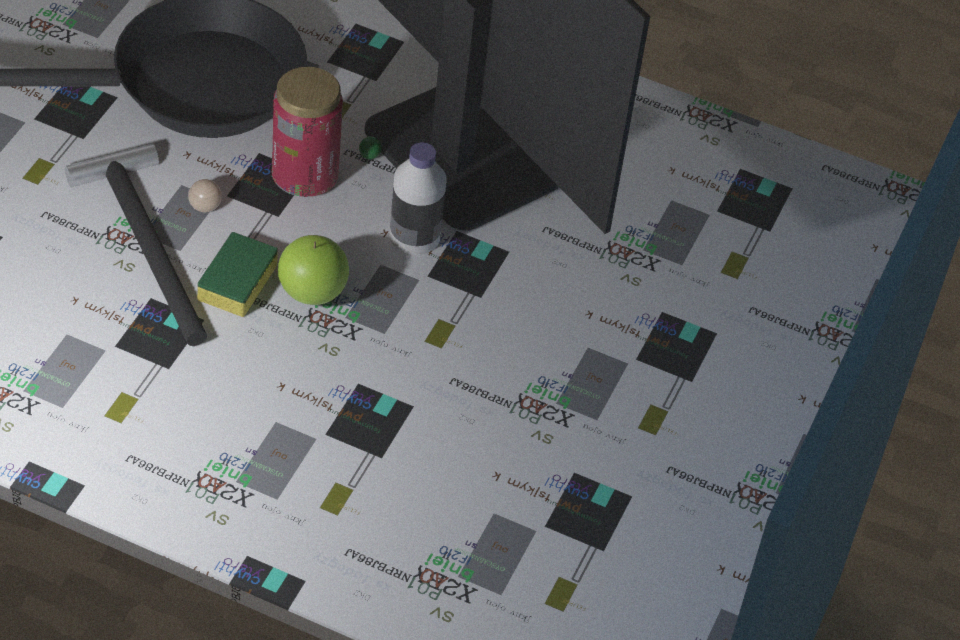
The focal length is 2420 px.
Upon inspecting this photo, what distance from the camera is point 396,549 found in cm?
260.9

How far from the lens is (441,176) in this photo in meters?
2.82

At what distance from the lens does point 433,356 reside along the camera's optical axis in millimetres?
2789

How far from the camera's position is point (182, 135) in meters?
2.98

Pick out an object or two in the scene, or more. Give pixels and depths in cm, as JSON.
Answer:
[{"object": "hammer", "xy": [142, 227], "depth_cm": 284.6}, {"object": "ball", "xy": [205, 195], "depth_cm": 287.5}]

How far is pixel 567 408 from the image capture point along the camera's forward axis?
2756 millimetres

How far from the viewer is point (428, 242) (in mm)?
2879

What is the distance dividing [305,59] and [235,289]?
0.38 meters

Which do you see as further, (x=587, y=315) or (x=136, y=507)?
(x=587, y=315)

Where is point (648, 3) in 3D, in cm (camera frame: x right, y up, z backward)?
(31.4, 59.0, -450.2)

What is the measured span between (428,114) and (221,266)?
0.38m

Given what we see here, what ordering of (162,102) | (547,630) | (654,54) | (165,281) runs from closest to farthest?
(547,630) → (165,281) → (162,102) → (654,54)

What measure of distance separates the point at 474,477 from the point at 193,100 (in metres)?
0.66

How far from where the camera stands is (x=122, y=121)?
2991mm

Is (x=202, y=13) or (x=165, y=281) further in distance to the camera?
(x=202, y=13)

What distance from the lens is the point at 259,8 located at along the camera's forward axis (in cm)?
308.5

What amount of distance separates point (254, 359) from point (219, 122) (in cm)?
37.9

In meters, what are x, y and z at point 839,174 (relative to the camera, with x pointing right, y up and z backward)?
(0.452, 0.183, -3.038)
